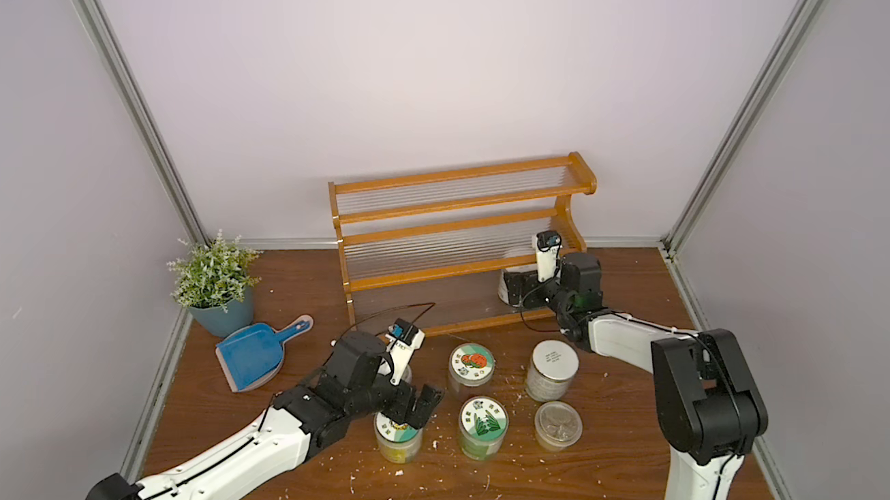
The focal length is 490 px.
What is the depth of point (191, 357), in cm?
104.6
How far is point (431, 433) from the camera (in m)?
0.93
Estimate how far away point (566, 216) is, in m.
1.04
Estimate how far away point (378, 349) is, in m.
0.66
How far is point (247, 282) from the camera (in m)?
0.99
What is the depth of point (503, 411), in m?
0.86
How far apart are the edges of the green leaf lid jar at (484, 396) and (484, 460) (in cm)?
11.2
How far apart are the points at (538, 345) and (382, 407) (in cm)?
35.6
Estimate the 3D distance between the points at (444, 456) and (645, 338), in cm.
43.0
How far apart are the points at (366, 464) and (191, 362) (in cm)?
44.8
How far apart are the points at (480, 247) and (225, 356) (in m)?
0.58
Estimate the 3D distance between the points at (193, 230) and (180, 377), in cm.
38.2
